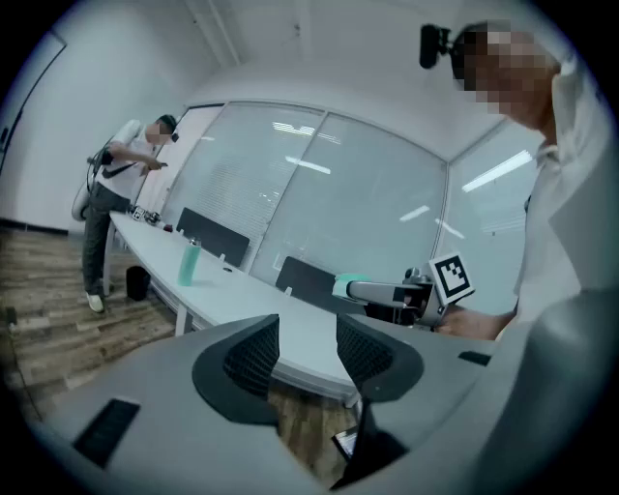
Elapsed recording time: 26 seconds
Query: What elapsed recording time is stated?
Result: The stated elapsed recording time is 26 seconds.
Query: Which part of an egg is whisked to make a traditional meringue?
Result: The egg white.
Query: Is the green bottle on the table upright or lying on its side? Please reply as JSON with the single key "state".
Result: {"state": "upright"}
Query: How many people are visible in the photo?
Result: Two people are visible in the photo.
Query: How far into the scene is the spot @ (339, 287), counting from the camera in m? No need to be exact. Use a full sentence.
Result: The camera sees the spot @ (339, 287) at a depth of 0.22 m.
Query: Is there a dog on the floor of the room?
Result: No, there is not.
